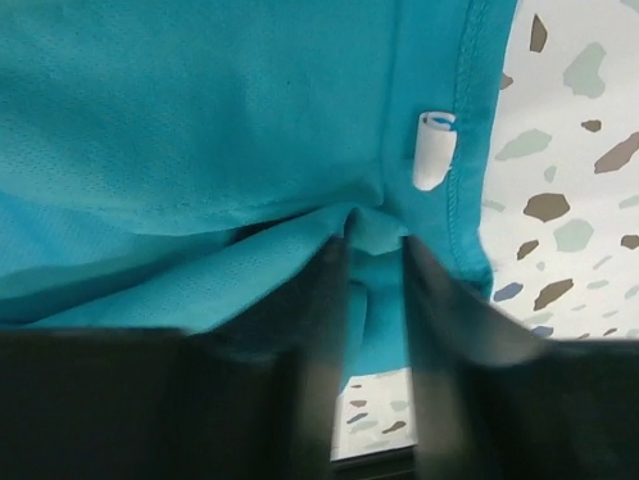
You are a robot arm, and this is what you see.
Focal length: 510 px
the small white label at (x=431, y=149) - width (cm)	1.3
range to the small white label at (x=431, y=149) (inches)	6.6
